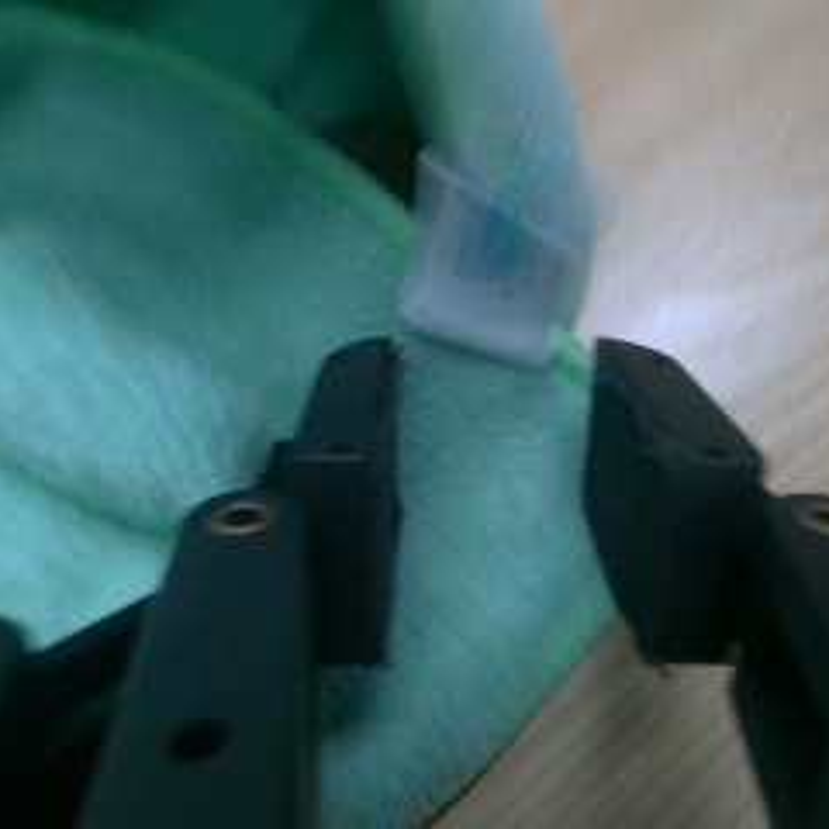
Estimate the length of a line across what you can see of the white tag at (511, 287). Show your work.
Physical span ≈ 2.3 cm
Endpoints: (419, 234), (562, 316)
Apparent span = √((562 - 419)² + (316 - 234)²) = 165 px
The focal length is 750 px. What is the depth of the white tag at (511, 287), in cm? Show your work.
Distance = focal length · physical span / apparent span = 750 · 2.3 / 165 = 10.5 cm
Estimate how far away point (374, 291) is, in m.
0.11
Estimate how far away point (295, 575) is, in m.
0.07
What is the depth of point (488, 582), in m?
0.09
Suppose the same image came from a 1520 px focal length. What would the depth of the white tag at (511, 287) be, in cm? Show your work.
Distance = focal length · physical span / apparent span = 1520 · 2.3 / 165 = 21.2 cm
